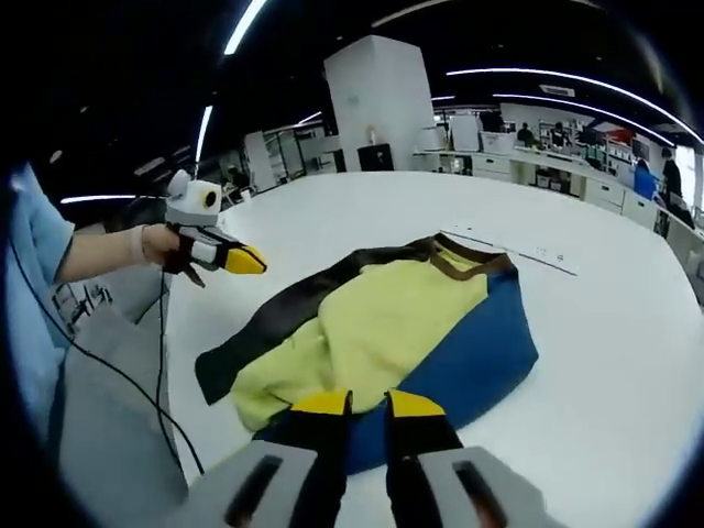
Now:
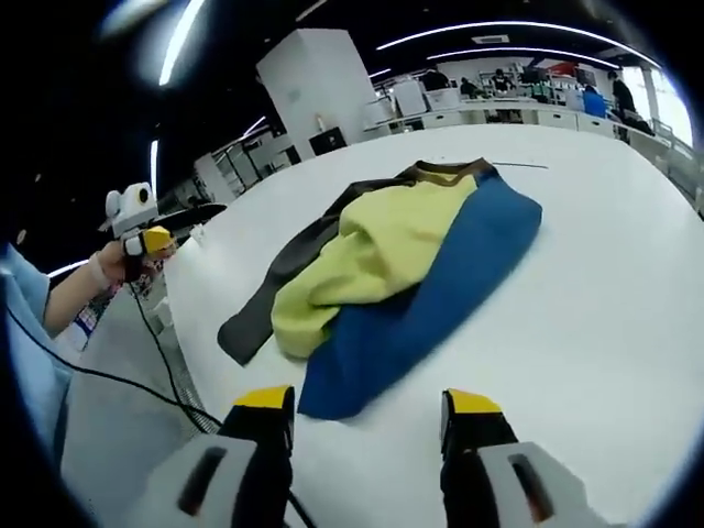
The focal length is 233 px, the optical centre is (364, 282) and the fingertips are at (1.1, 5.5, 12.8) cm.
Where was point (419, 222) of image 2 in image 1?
[394, 346]
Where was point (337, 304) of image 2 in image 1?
[287, 401]
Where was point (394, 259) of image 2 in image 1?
[346, 386]
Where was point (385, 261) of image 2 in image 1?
[336, 386]
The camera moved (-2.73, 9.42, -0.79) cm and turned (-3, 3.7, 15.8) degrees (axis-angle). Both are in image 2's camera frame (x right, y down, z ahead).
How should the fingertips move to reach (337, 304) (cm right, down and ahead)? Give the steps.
In image 1: (287, 401)
Lens distortion: too large to triangulate
Estimated depth ≈ 19.1 cm
Right of the camera = (x − centre x) × depth / focal length = (337 − 364) × 19.1 / 233 = -2.2 cm
Down from the camera = (y − centre y) × depth / focal length = (304 − 282) × 19.1 / 233 = 1.8 cm
Offset = (right, down, depth) − fingertips = (-2.2, 1.8, 19.1) − (1.1, 5.5, 12.8) = (-3.3, -3.7, 6.3) cm
Between the fingers? no
